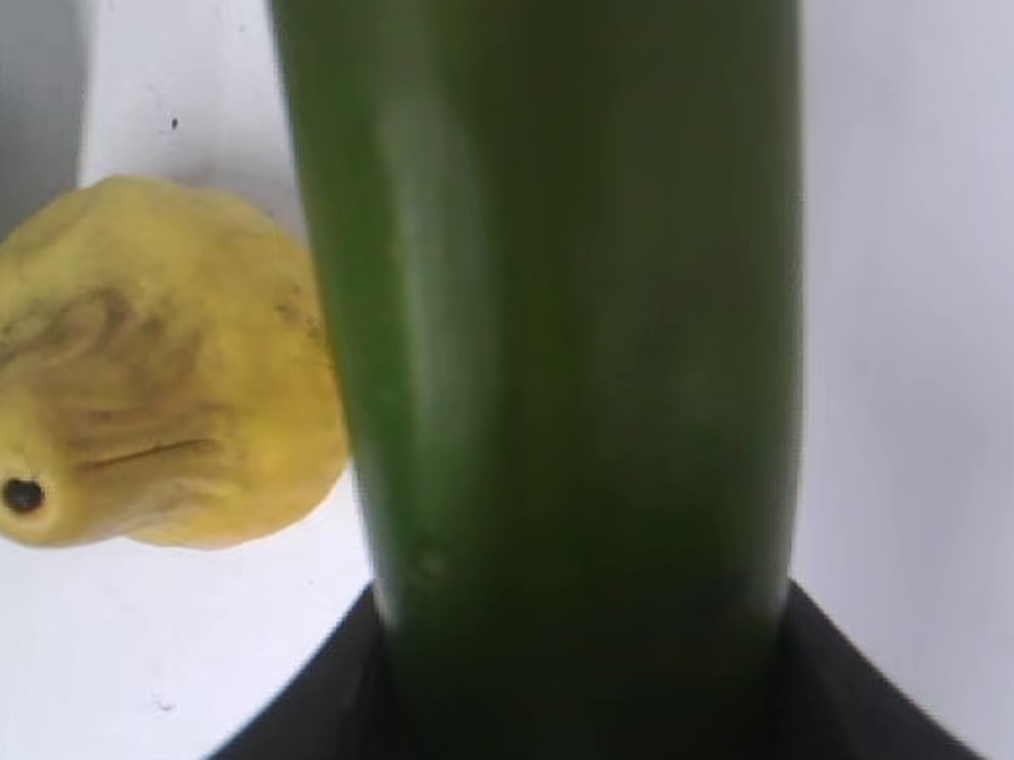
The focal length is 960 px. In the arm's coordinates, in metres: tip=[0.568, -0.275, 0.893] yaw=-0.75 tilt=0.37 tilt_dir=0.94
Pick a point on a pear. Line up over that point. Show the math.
Pear: pixel (159, 374)
Where the gripper would land: (581, 634)
Offset right in the picture ≈ -0.068 m
Offset up in the picture ≈ 0.034 m
Picture right, in the arm's axes = (cos(yaw), sin(yaw)) = (cos(-0.75), sin(-0.75)) = (0.732, -0.682)
Picture up, in the arm's axes = (-sin(yaw), cos(yaw)) = (0.682, 0.732)
Move = offset right × picture right + offset up × picture up = -0.068 × (0.732, -0.682) + 0.034 × (0.682, 0.732) = (-0.027, 0.071) m
Target = tip + move = (0.568, -0.275) + (-0.027, 0.071) = (0.541, -0.204) m
Distance to move = √((-0.027)² + 0.071²) = 0.076 m
Lined up to begin with (within 0.02 m)? 0.076 ≥ 0.02, so no
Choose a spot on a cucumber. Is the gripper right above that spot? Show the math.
Cucumber: pixel (549, 391)
Where the gripper would land: (581, 634)
Offset right in the picture ≈ -0.002 m
Offset up in the picture ≈ 0.031 m
Picture right, in the arm's axes = (cos(yaw), sin(yaw)) = (cos(-0.75), sin(-0.75)) = (0.732, -0.682)
Picture up, in the arm's axes = (-sin(yaw), cos(yaw)) = (0.682, 0.732)
Move = offset right × picture right + offset up × picture up = -0.002 × (0.732, -0.682) + 0.031 × (0.682, 0.732) = (0.020, 0.024) m
Target = tip + move = (0.568, -0.275) + (0.020, 0.024) = (0.588, -0.251) m
Distance to move = √(0.020² + 0.024²) = 0.031 m
Lined up (within 0.02 m)? 0.031 ≥ 0.02, so no
